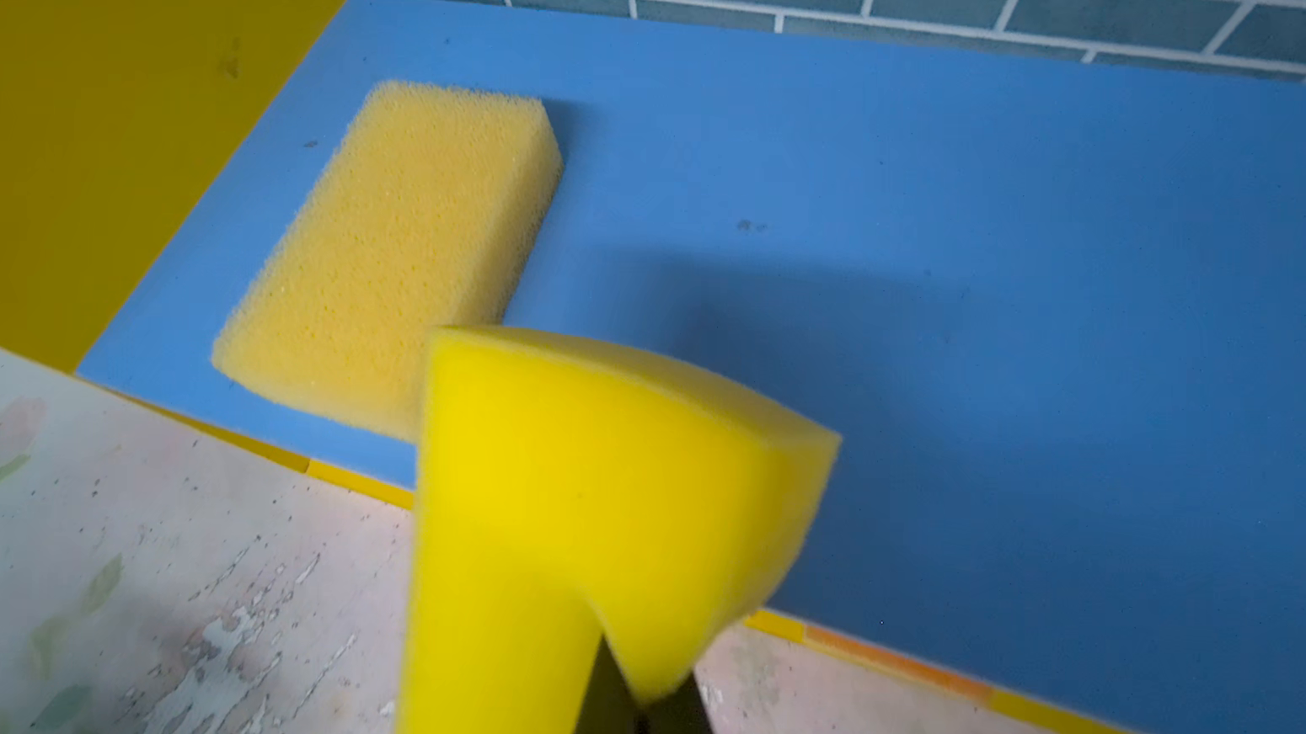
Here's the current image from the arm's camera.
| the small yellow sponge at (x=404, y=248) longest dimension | 115 mm. |
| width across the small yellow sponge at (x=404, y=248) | 75 mm. |
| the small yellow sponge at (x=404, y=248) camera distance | 176 mm. |
